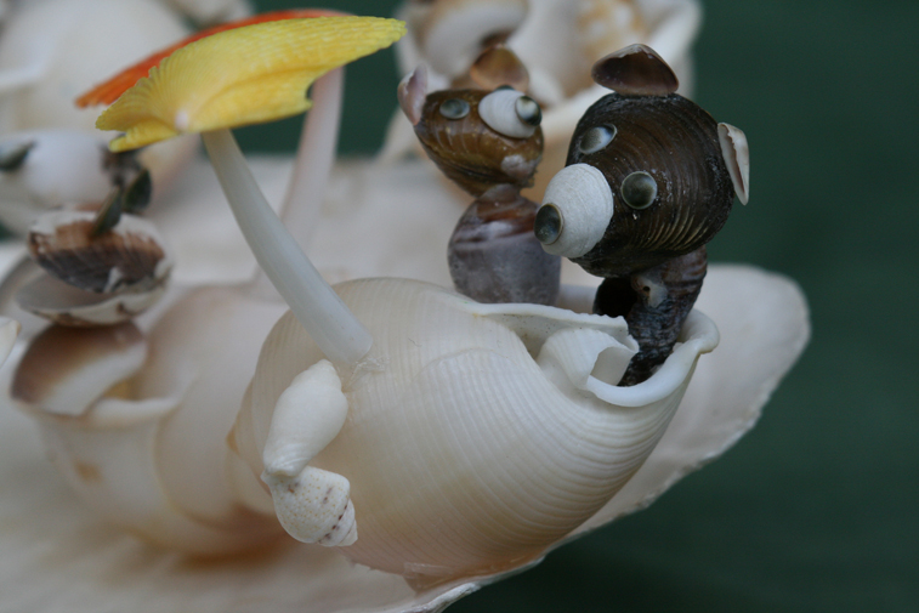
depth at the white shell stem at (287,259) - 0.129 m
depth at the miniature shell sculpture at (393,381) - 0.132 m
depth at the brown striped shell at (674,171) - 0.126 m
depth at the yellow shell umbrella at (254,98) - 0.115 m
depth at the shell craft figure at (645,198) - 0.125 m
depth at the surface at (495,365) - 0.131 m
